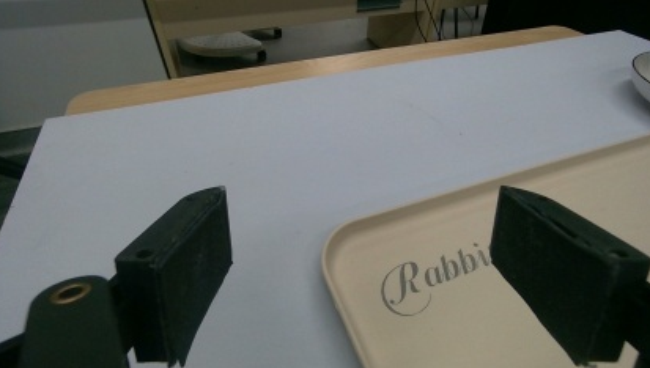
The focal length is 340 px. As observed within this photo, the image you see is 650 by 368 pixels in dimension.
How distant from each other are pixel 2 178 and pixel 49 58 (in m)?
0.433

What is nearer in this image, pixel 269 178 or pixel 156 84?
pixel 269 178

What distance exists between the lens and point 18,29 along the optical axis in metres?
1.024

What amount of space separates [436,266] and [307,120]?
7.54 inches

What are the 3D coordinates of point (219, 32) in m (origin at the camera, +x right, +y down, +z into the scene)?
(-0.394, -0.567, 1.273)

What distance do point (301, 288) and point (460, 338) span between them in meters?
0.093

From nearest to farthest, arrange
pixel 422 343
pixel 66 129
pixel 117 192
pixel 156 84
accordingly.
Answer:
pixel 422 343 < pixel 117 192 < pixel 66 129 < pixel 156 84

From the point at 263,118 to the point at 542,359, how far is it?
0.288 m

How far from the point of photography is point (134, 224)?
0.790 feet

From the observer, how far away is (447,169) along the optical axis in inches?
11.30

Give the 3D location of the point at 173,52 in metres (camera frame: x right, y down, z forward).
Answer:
(-0.613, -0.534, 1.384)

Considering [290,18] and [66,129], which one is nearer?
[66,129]

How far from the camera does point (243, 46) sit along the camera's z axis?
1724mm

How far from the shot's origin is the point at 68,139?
1.032 ft

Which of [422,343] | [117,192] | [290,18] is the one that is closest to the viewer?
[422,343]

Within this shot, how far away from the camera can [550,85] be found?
0.401 metres

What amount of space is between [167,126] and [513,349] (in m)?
0.328

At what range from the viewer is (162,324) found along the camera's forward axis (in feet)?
0.214

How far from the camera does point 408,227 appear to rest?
23.9 centimetres

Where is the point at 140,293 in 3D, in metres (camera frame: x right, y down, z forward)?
(-0.035, 0.021, 0.064)

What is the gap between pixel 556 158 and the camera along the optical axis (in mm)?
300

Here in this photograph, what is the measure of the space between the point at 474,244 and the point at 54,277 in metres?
0.269

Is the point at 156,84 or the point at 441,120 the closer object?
the point at 441,120
